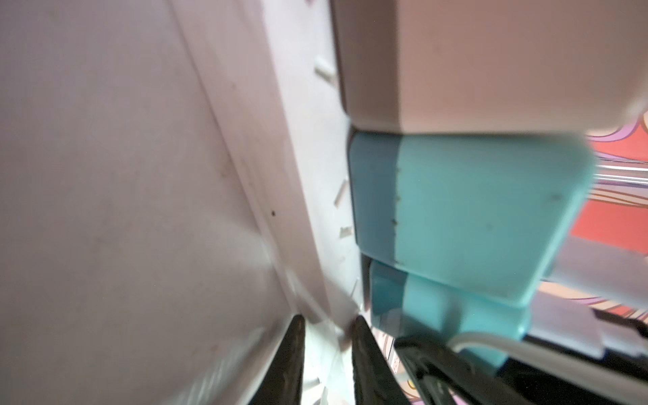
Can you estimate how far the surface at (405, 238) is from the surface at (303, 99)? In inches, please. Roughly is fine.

It's about 2 in.

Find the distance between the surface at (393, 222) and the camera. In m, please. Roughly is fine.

Maybe 0.07 m.

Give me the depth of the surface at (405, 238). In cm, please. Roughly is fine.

Around 7 cm.

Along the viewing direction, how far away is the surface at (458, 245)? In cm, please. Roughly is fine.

It's 6 cm away.

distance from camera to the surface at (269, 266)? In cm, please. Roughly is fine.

8 cm or so.

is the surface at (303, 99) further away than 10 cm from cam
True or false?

false

